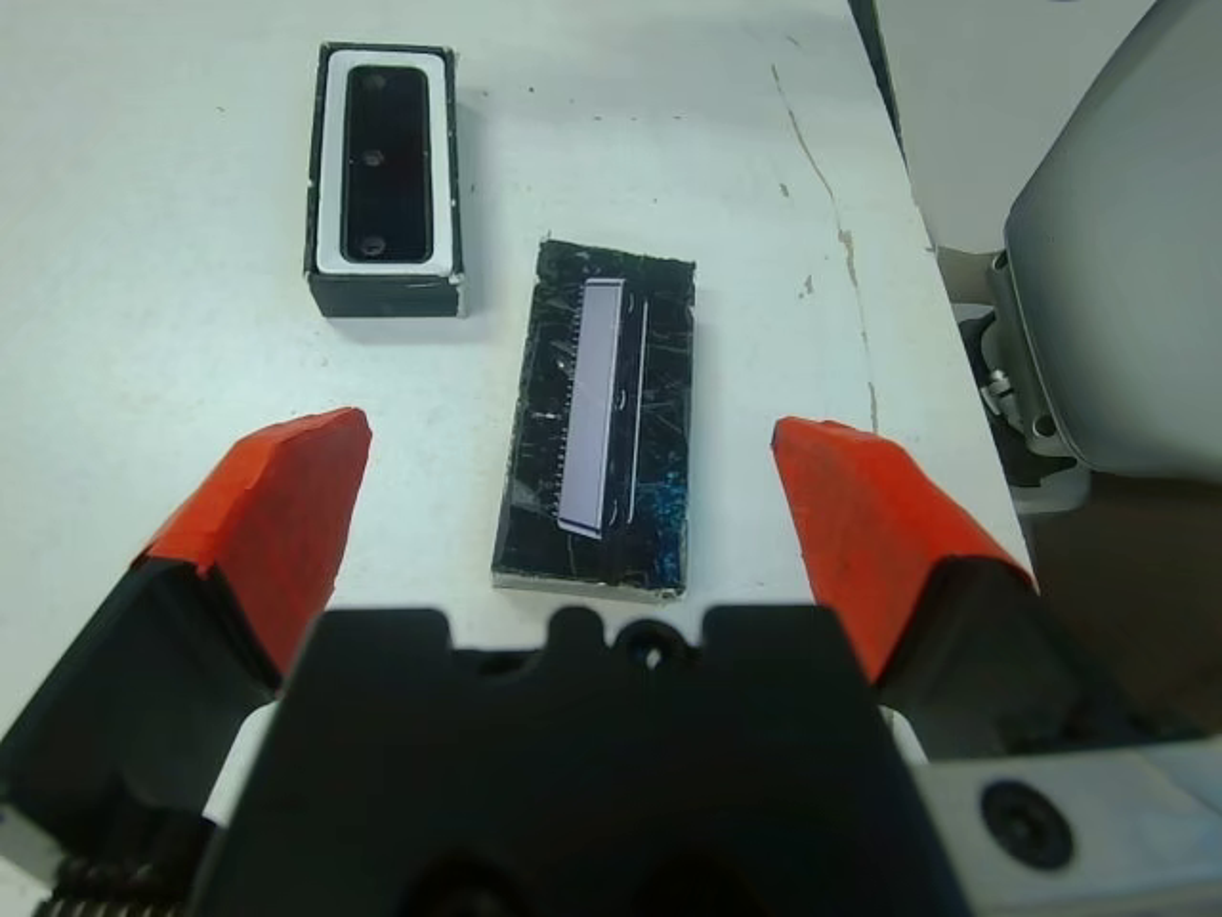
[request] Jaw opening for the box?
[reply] 4.8 cm.
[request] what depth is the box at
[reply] 18.7 cm.
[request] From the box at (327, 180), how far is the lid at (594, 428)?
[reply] 12.1 cm.
